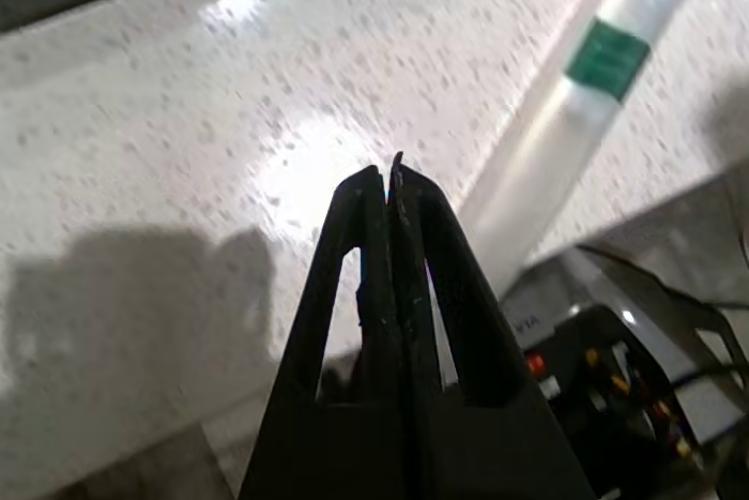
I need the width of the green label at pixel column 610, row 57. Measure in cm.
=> I'd say 2.7 cm.
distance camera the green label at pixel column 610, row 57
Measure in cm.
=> I'd estimate 29.3 cm.
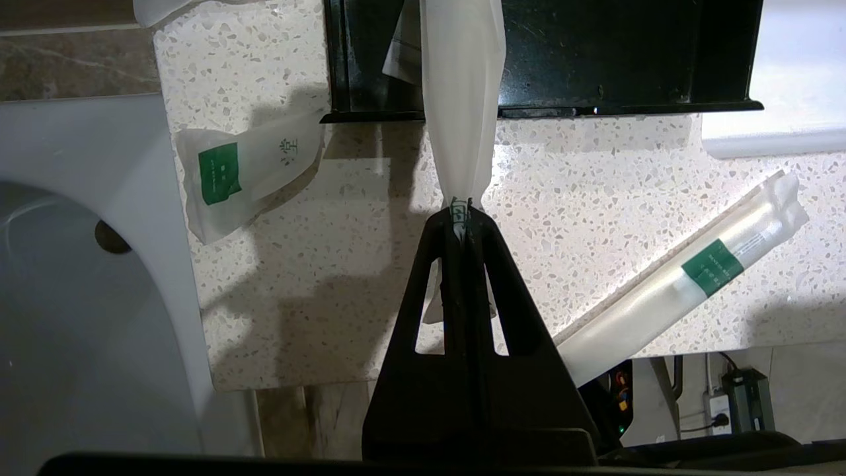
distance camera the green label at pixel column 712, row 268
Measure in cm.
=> I'd estimate 26.1 cm.
